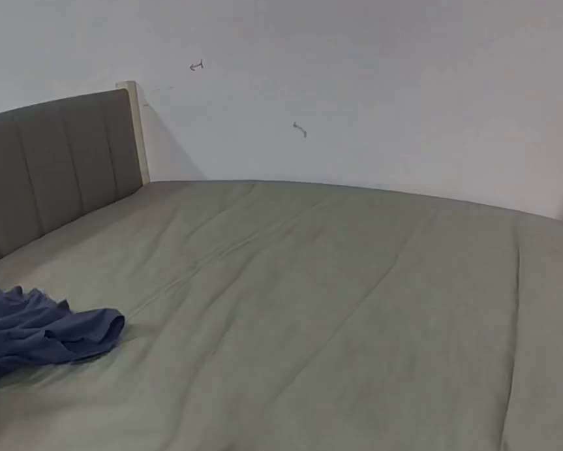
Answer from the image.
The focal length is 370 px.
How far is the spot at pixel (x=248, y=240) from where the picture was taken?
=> Close to 72 cm.
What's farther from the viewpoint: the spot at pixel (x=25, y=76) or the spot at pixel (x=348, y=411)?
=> the spot at pixel (x=25, y=76)
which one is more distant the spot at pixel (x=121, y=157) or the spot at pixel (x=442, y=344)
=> The spot at pixel (x=121, y=157), by depth.
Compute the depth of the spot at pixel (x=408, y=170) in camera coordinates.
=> Estimated at 105 cm.
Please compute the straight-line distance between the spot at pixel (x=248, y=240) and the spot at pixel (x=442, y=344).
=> About 42 cm, straight-line.
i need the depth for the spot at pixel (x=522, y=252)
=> Roughly 67 cm from the viewpoint.
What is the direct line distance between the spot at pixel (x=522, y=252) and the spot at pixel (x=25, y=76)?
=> Estimated: 191 cm.
